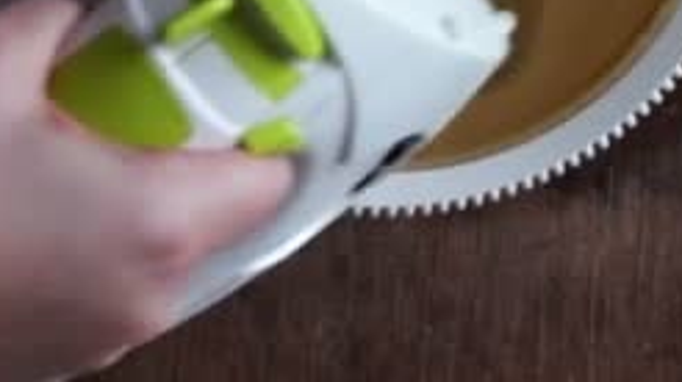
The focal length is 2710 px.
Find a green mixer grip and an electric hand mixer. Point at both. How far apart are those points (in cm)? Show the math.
Green mixer grip: pixel (120, 92), depth ≈ 60.6 cm
Electric hand mixer: pixel (275, 20), depth ≈ 60.8 cm
Gap across the image ≈ 3.8 cm
Depth gap = 60.8 − 60.6 = 0.2 cm
Distance = √(gap across the image² + depth gap²) = √(3.8² + 0.2²) = 3.8 cm
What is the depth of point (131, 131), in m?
0.609
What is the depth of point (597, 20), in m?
0.785
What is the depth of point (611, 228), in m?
0.800
